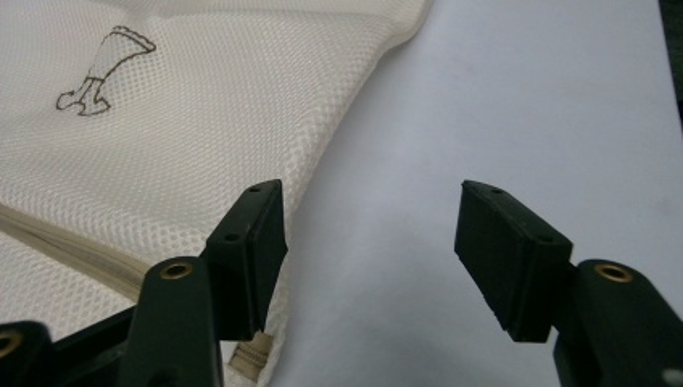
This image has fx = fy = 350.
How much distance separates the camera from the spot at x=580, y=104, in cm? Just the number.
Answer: 20.6
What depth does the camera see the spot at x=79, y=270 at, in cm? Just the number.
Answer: 15.2
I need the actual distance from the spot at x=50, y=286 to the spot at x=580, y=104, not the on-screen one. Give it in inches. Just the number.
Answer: 11.3
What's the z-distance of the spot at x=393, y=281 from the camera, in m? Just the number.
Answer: 0.152
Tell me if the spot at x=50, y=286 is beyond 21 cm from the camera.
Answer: No.
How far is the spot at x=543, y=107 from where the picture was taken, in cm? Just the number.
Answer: 20.6
